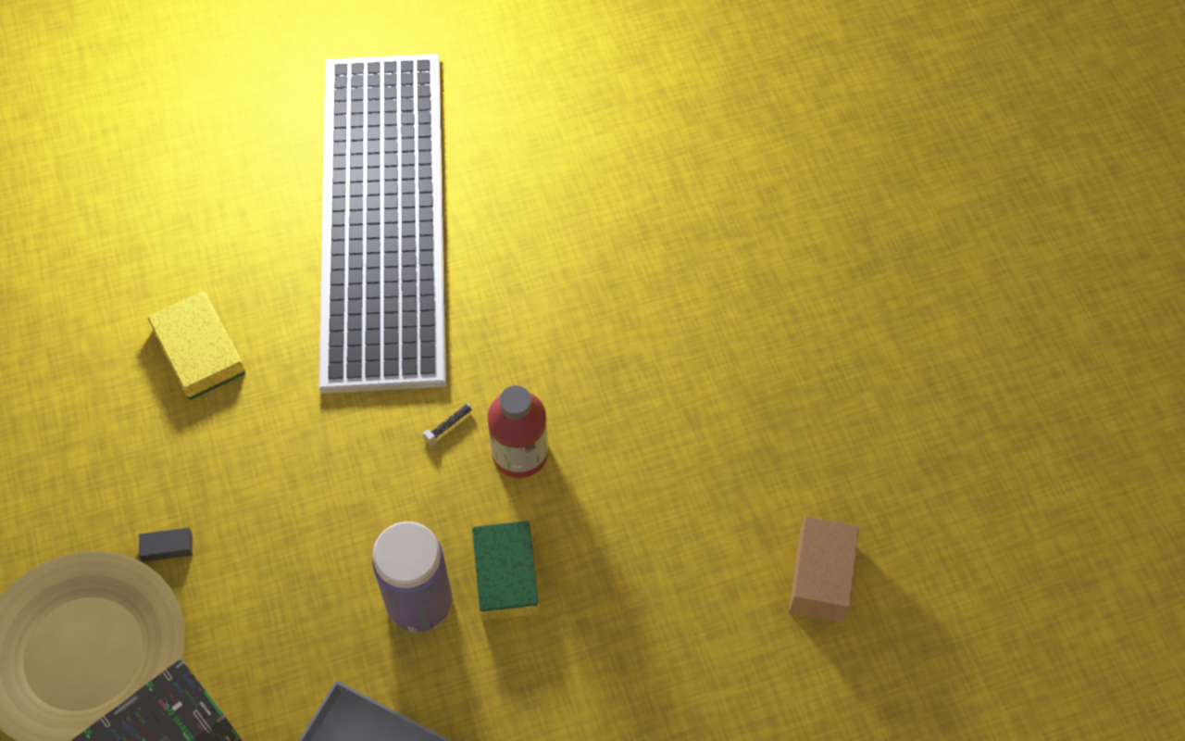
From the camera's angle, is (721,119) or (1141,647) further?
(721,119)

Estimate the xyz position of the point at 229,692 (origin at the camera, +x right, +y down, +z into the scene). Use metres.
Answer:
(-0.342, 0.303, 1.485)

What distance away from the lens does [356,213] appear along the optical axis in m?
1.726

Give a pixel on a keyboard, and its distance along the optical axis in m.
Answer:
(382, 227), 1.721 m

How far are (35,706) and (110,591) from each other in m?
0.125

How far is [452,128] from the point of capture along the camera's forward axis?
1803 mm

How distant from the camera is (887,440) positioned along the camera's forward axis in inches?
63.48

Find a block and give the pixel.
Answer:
(165, 545)

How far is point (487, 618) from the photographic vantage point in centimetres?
151.3

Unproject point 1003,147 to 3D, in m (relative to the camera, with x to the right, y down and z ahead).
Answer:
(0.465, -0.252, 1.790)

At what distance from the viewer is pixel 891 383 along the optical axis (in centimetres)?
164.5

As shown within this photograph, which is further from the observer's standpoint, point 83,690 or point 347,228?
point 347,228

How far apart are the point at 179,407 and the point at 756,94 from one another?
2.424 feet

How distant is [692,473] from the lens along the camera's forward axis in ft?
5.231

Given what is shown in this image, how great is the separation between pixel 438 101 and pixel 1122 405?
82.0 centimetres

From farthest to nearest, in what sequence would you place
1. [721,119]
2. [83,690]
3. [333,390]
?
[721,119] → [333,390] → [83,690]

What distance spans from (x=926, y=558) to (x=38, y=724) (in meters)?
0.856

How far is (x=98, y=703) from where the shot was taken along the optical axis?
4.842 feet

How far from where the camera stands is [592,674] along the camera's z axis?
4.900 feet
